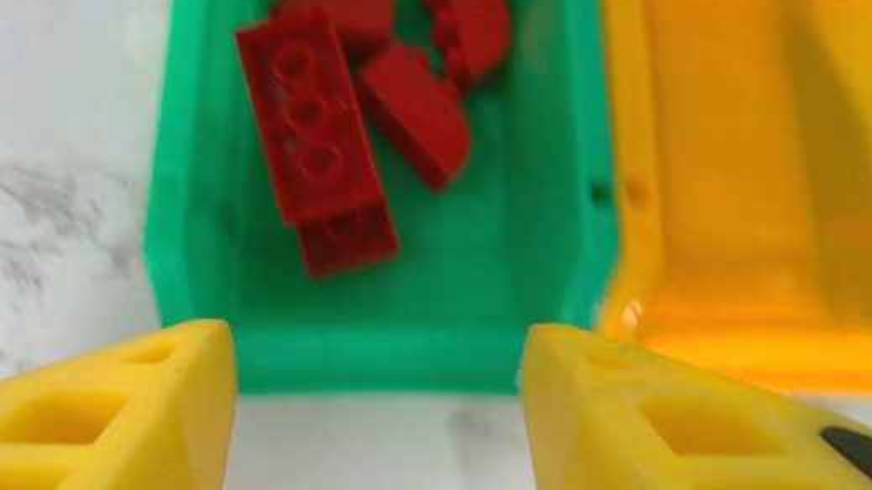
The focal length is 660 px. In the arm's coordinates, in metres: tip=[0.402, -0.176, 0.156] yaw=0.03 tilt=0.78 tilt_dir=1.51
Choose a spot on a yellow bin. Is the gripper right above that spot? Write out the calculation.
Yellow bin: pixel (780, 88)
Where the gripper would land: (350, 341)
Error right in the picture ≈ 0.174 m
Error up in the picture ≈ 0.100 m
Picture right, in the arm's axes = (cos(yaw), sin(yaw)) = (cos(0.03), sin(0.03)) = (1.000, 0.030)
Picture up, in the arm's axes = (-sin(yaw), cos(yaw)) = (-0.030, 1.000)
Move = error right × picture right + error up × picture up = 0.174 × (1.000, 0.030) + 0.100 × (-0.030, 1.000) = (0.171, 0.105) m
Target = tip + move = (0.402, -0.176) + (0.171, 0.105) = (0.573, -0.071) m
Length of the move = √(0.171² + 0.105²) = 0.201 m
Lined up (within 0.02 m)? 0.201 ≥ 0.02, so no
